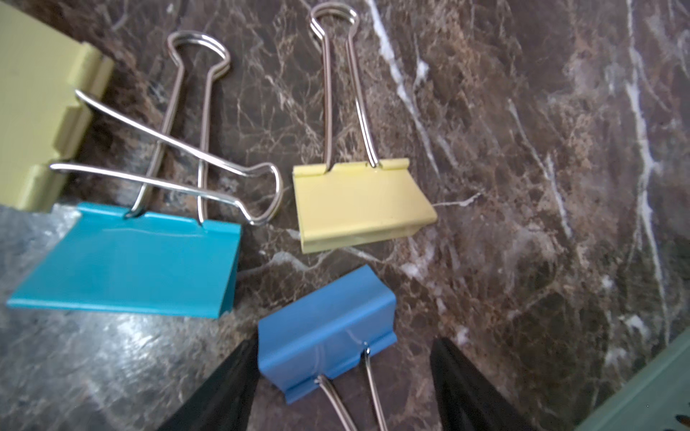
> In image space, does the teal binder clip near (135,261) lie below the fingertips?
no
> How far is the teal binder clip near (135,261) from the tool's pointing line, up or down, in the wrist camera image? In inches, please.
up: 1.7
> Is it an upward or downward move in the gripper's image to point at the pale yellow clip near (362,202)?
up
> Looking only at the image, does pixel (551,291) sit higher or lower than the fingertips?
higher
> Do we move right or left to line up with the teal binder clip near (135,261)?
left
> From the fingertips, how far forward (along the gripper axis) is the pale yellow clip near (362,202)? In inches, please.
0.9
